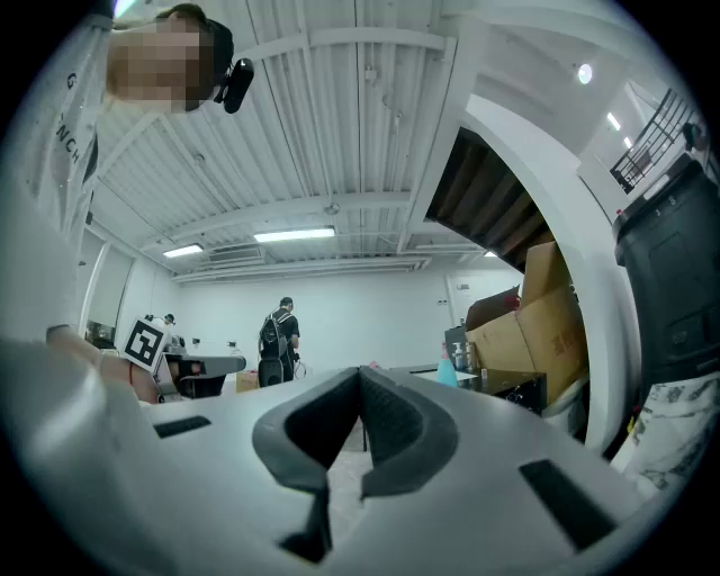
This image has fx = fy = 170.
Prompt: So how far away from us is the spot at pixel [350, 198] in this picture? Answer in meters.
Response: 1.971

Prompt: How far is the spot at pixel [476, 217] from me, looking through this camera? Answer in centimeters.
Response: 189.5

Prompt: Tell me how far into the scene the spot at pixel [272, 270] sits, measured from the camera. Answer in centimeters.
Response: 295.0

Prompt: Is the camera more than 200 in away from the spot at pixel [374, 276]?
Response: no

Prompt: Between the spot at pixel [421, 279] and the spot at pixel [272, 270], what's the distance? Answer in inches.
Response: 112.7

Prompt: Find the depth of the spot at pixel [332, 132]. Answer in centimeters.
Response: 128.2

